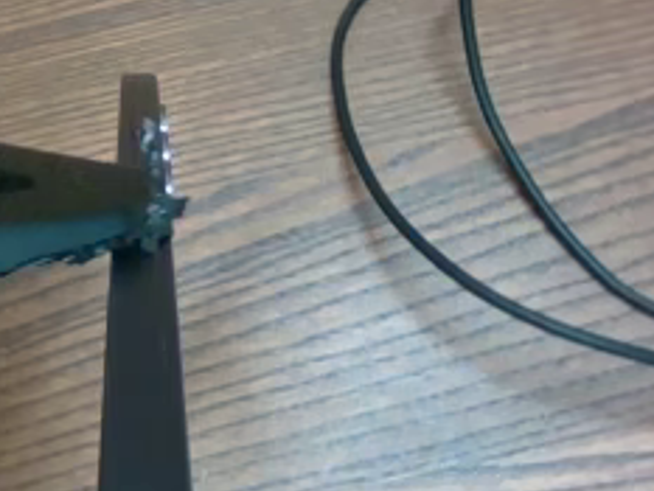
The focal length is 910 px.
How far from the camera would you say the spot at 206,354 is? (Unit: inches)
13.0 inches
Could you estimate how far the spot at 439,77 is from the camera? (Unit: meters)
0.368 meters
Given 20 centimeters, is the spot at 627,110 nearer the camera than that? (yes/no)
No
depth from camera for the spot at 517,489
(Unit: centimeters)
31.5 centimeters
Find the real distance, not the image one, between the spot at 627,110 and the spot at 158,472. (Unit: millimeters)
314 millimeters
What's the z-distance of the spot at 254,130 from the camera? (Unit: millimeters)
361 millimeters
